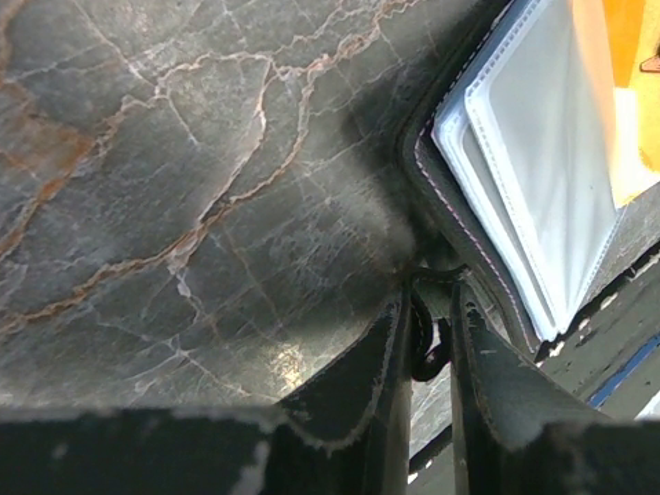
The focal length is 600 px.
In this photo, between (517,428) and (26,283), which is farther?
(26,283)

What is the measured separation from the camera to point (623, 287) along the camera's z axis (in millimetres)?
231

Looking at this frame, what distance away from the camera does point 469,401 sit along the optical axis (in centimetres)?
8.2

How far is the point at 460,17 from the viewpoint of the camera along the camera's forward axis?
0.404 feet

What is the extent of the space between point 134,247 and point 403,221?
6.0 centimetres

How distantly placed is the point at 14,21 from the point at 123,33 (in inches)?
0.52

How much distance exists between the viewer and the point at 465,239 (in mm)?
137

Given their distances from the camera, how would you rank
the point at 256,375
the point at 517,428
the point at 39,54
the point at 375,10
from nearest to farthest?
the point at 517,428, the point at 39,54, the point at 375,10, the point at 256,375

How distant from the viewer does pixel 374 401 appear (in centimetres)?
8.2

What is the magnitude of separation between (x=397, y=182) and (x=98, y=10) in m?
0.069

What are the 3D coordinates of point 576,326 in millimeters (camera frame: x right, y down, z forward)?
(96, 31, 221)

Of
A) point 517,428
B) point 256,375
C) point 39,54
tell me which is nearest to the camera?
point 517,428

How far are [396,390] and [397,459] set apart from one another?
1.4 centimetres

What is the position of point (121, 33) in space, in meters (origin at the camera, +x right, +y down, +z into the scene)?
(-0.029, -0.031, 0.091)

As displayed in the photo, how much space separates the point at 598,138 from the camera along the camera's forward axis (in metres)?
0.154

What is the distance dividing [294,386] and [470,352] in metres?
0.058

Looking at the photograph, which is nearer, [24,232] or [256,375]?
[24,232]

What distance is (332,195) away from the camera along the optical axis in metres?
0.125

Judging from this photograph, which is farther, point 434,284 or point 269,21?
point 434,284

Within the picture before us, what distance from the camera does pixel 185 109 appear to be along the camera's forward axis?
101 millimetres

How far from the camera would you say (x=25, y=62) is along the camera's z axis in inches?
3.41

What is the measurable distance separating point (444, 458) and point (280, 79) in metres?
0.146

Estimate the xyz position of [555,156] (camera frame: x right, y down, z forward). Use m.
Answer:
(0.058, -0.023, 0.144)
